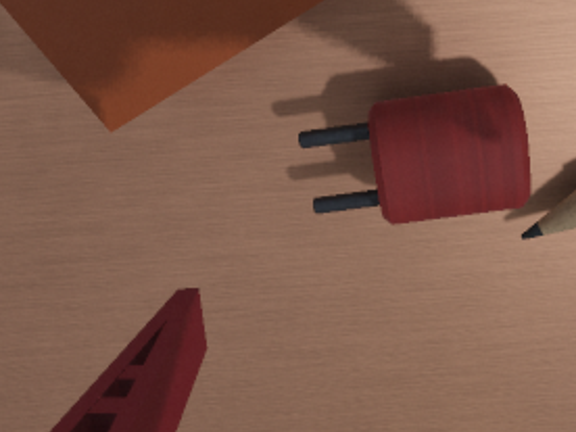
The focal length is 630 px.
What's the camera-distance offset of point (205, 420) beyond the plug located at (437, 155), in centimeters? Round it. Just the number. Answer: 9
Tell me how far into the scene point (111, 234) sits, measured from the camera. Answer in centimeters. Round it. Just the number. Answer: 20
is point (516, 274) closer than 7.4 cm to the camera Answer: no
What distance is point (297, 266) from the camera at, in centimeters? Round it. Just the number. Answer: 19
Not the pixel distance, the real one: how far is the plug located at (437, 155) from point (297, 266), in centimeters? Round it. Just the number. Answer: 7
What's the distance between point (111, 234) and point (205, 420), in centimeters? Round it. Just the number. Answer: 7
